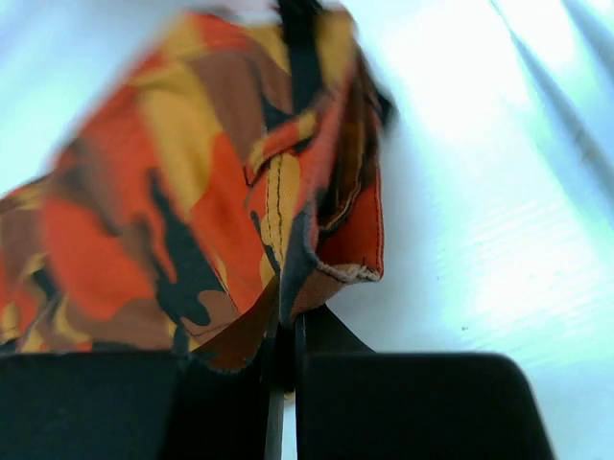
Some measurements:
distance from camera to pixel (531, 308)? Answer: 201 mm
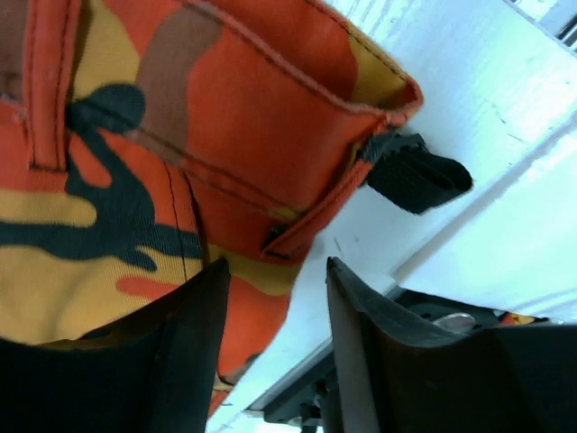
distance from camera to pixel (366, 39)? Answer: 95 mm
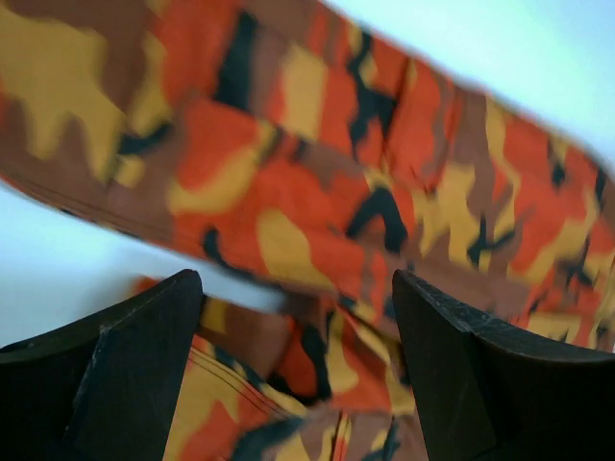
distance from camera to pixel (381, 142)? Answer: 328 mm
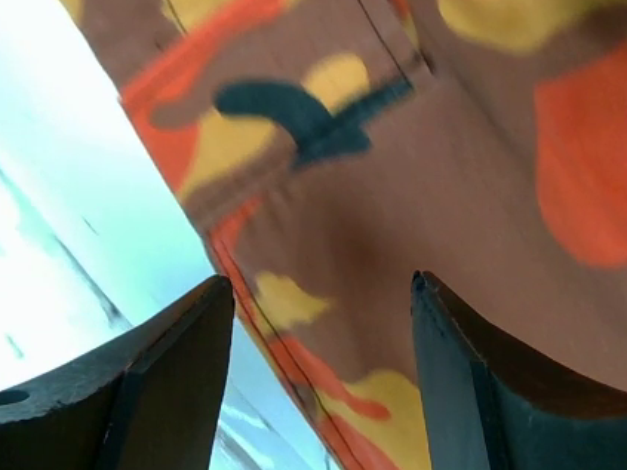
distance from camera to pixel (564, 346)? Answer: 186 mm
